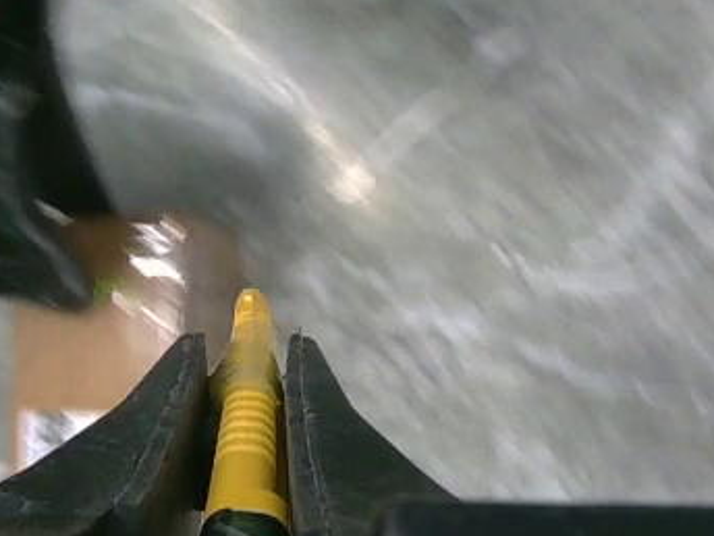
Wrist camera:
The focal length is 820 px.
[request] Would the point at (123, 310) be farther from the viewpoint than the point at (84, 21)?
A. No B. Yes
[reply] A.
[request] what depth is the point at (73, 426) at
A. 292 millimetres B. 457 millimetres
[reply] A.
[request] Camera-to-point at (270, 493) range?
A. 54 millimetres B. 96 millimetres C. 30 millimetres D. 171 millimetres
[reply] B.
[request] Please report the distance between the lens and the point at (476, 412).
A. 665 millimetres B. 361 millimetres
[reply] B.
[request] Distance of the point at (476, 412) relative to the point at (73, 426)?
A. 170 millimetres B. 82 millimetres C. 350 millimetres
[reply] A.
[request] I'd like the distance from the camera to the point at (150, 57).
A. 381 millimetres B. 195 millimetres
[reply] A.
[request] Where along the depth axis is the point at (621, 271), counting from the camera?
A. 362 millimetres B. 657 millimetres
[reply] A.
